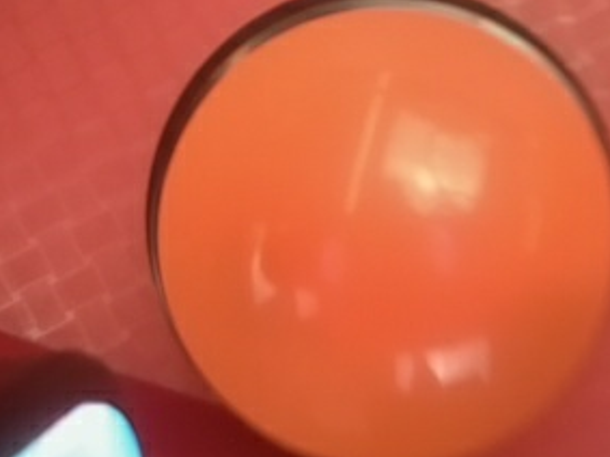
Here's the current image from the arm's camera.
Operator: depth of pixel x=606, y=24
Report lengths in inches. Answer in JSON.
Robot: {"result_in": 5.2}
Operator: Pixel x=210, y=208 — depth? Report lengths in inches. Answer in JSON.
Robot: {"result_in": 4.2}
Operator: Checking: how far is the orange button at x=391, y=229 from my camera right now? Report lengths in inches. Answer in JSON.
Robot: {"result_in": 4.0}
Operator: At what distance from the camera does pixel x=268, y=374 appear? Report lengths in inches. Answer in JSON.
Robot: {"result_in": 4.3}
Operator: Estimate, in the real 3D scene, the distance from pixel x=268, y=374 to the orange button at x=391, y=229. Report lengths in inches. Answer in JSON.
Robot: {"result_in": 1.1}
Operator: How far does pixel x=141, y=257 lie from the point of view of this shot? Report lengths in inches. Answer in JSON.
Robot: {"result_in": 5.7}
